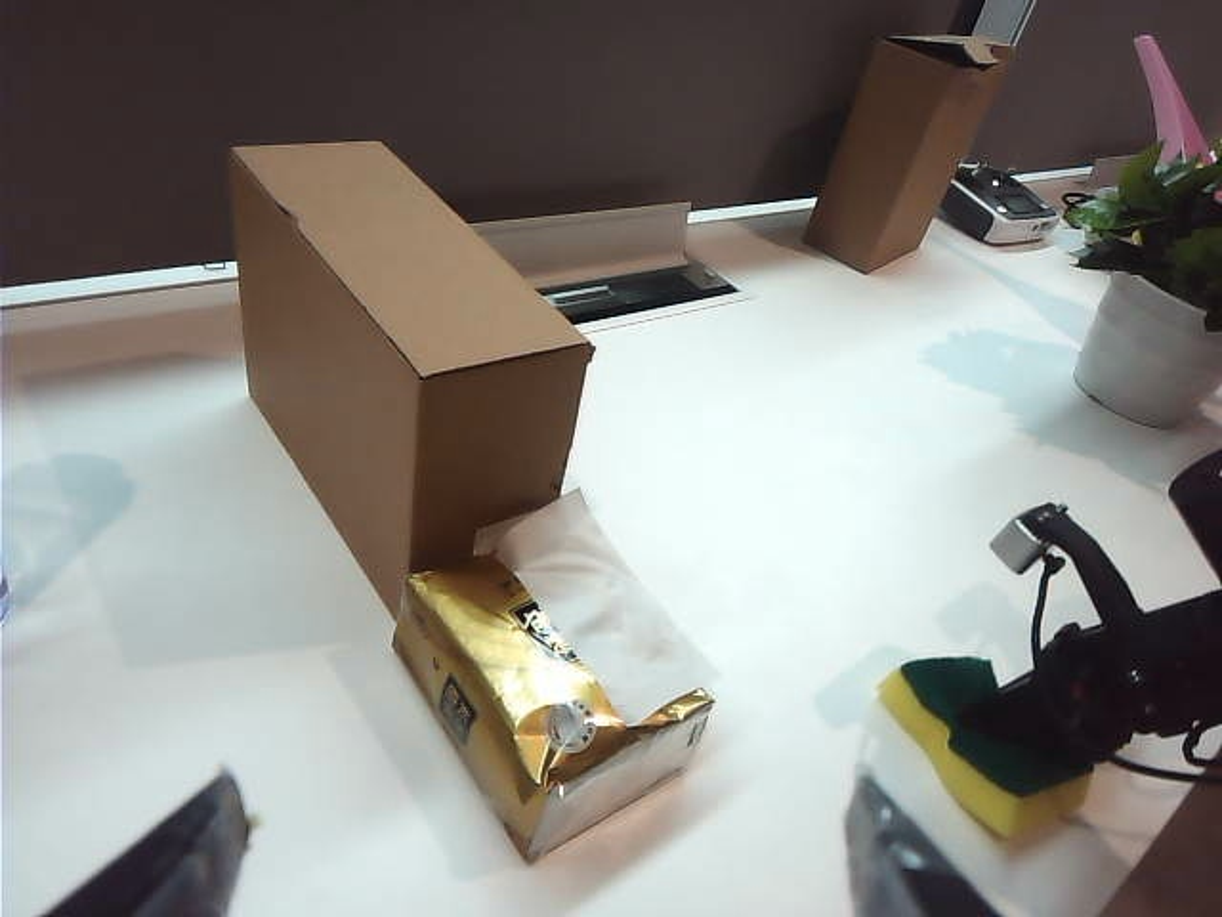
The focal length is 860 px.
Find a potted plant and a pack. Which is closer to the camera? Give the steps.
Potted plant: pixel (1158, 287), depth ≈ 80.8 cm
Pack: pixel (556, 709), depth ≈ 38.2 cm
Compare the depths: 38.2 < 80.8
Answer: pack
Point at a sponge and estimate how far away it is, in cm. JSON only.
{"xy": [967, 757], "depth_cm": 47.3}
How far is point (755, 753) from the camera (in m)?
0.464
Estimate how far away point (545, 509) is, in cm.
46.5
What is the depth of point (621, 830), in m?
0.413
